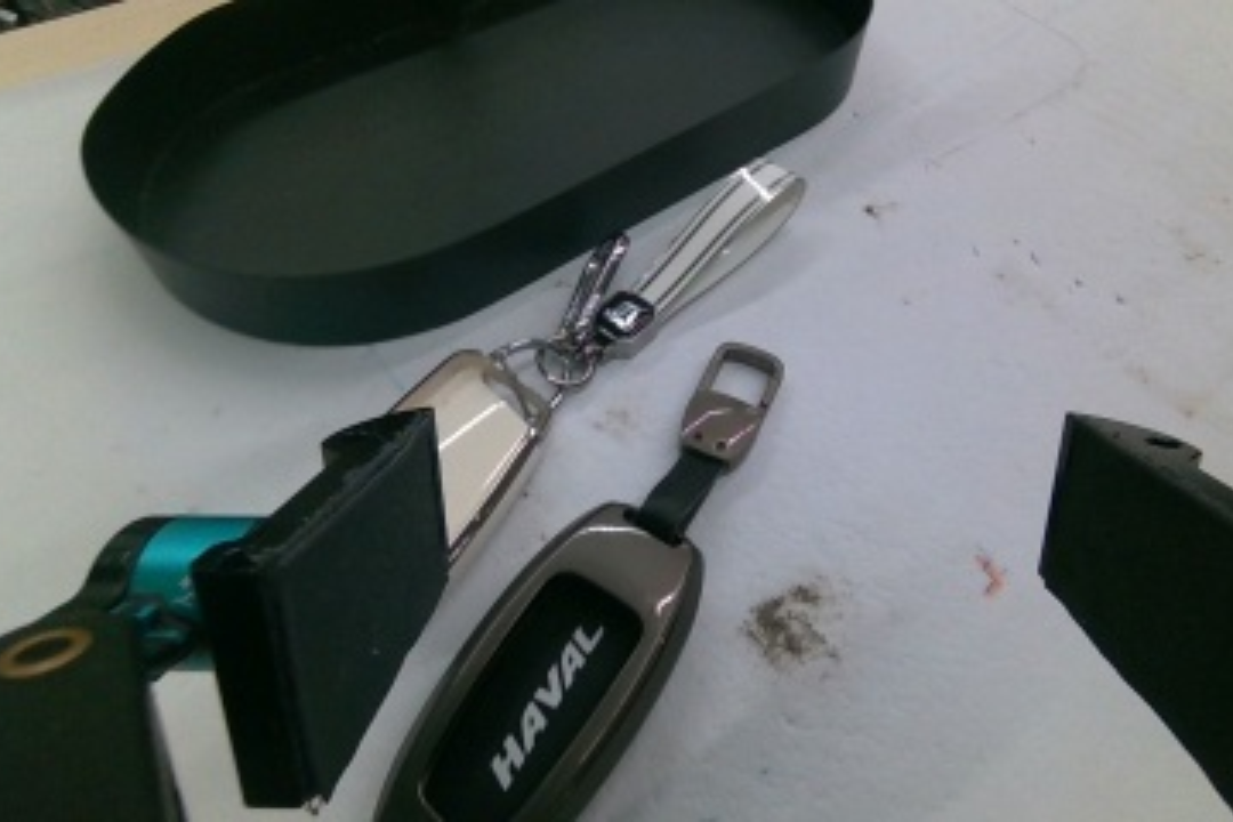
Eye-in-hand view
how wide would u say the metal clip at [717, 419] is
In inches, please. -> 0.8 inches
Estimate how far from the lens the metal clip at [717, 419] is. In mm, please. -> 203 millimetres
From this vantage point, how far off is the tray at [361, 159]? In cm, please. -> 26.6 centimetres
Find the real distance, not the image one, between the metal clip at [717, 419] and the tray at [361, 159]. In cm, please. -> 16.7 centimetres
